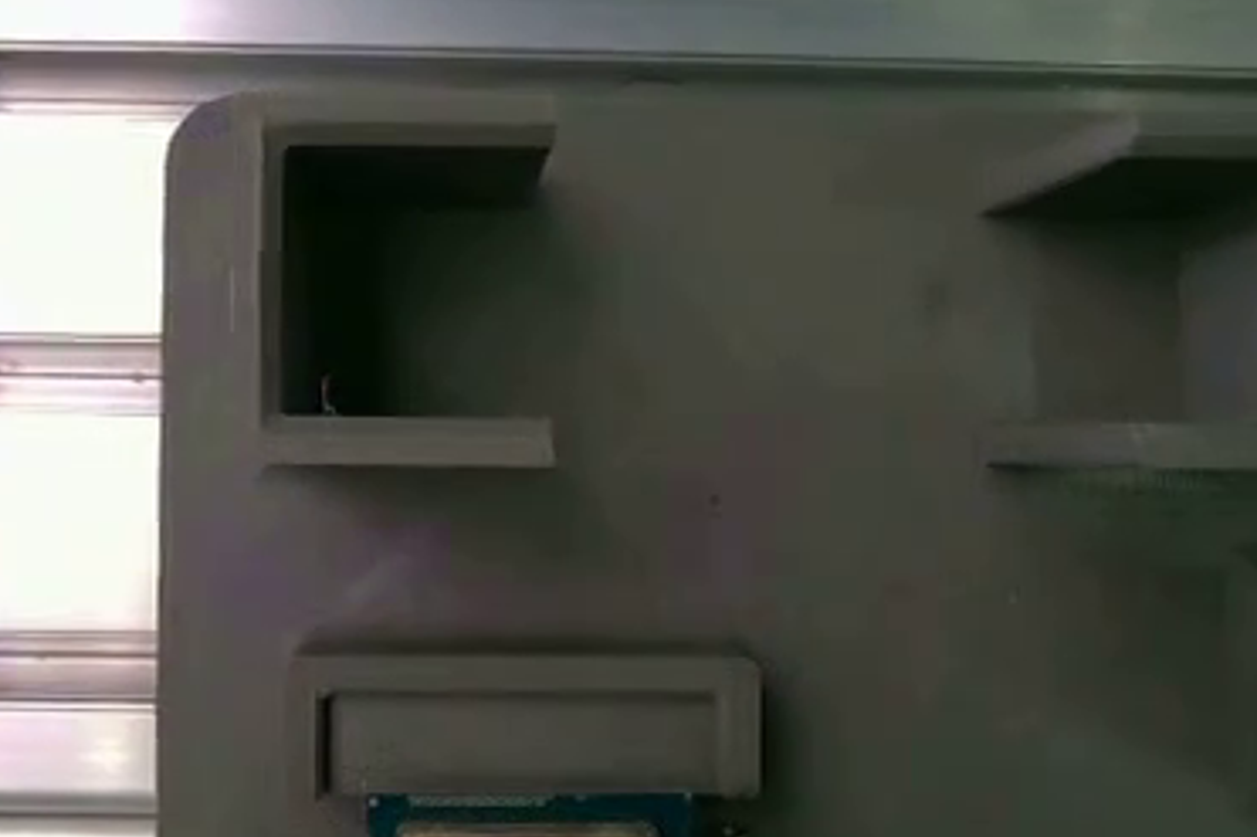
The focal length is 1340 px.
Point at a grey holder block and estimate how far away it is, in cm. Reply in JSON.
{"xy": [1238, 306], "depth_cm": 16.3}
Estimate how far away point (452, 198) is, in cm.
16.9
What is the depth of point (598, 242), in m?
0.177
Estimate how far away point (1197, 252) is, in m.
0.171
